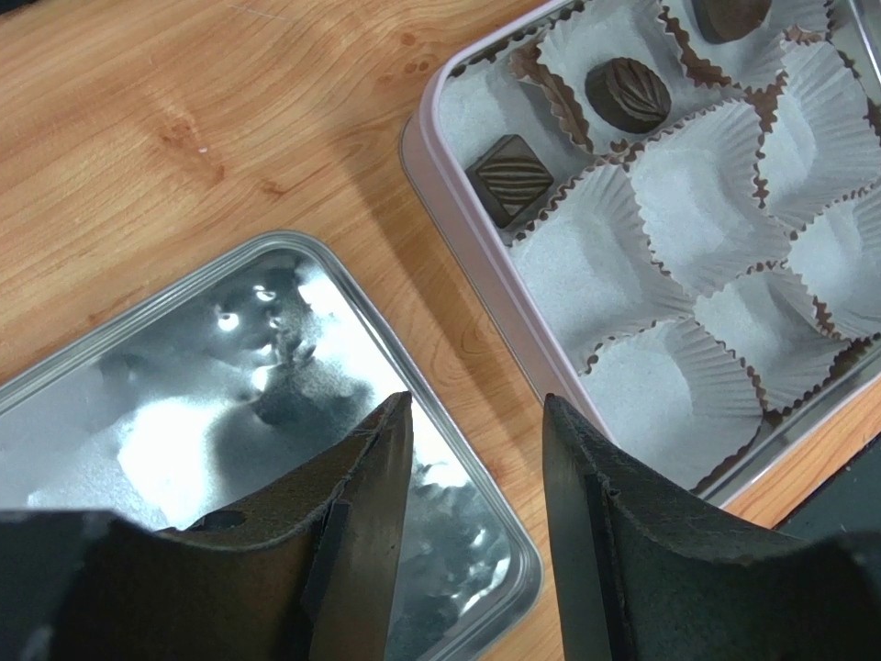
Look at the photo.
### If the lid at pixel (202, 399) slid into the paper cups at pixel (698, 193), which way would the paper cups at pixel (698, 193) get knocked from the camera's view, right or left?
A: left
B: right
B

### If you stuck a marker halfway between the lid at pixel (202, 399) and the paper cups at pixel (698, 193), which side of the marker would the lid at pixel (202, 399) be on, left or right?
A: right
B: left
B

